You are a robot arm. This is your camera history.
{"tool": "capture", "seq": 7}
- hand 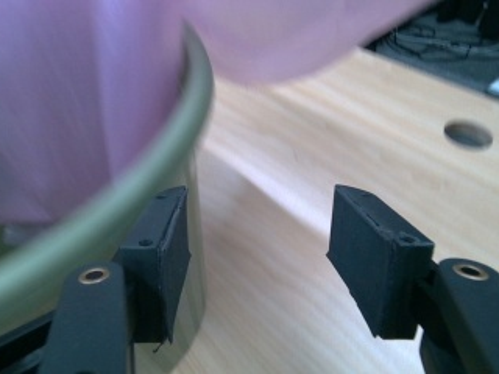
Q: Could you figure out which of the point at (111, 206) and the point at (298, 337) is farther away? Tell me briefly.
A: The point at (298, 337) lies farther out.
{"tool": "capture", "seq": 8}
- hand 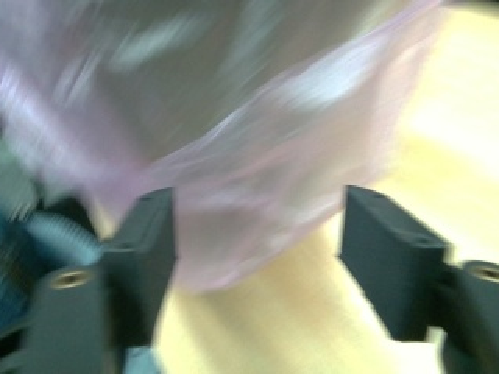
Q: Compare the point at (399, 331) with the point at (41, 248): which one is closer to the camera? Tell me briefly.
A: The nearer one is the point at (399, 331).
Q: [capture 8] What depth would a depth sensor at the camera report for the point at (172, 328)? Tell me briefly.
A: 0.210 m, roughly.
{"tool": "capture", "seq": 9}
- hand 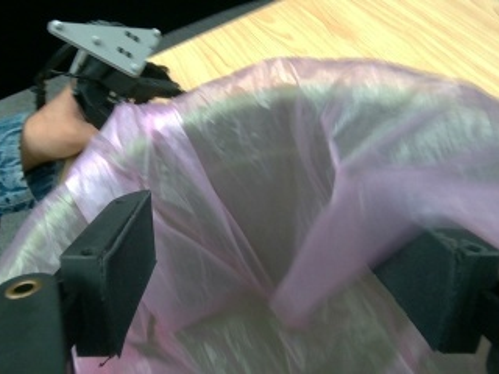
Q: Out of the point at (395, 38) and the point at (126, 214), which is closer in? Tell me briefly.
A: The point at (126, 214) is nearer.
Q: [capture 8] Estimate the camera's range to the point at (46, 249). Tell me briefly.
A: 0.314 m.
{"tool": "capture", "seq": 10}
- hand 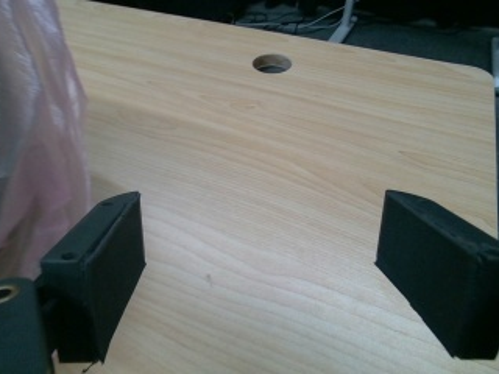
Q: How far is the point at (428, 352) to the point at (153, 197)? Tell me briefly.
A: They're about 0.224 m apart.
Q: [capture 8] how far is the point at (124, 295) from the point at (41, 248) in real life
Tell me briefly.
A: Roughly 0.298 m.
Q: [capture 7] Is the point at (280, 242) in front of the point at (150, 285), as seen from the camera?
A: no
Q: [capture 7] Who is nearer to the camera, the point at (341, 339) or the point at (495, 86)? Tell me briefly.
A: Going with the point at (341, 339).
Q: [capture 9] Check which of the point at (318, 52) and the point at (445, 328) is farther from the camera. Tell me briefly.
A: Probably the point at (318, 52).
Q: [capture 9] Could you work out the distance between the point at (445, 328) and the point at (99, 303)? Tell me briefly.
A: Somewhere around 0.072 m.
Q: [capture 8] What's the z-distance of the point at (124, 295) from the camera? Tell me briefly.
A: Depth: 0.069 m.
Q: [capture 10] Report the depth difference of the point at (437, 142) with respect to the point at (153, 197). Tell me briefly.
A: It's 0.046 m farther away.
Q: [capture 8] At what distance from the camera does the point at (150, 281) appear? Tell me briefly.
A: Somewhere near 0.072 m.
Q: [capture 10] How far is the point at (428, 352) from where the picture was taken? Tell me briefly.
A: Somewhere near 0.208 m.
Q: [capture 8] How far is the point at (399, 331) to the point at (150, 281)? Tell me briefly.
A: About 0.056 m, straight-line.
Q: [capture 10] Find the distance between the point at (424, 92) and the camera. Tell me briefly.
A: 0.388 m.
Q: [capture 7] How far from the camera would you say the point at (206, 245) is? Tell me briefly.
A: Roughly 0.309 m.
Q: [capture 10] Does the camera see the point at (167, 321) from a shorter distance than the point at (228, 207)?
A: yes
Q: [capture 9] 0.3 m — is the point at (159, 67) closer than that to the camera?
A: no
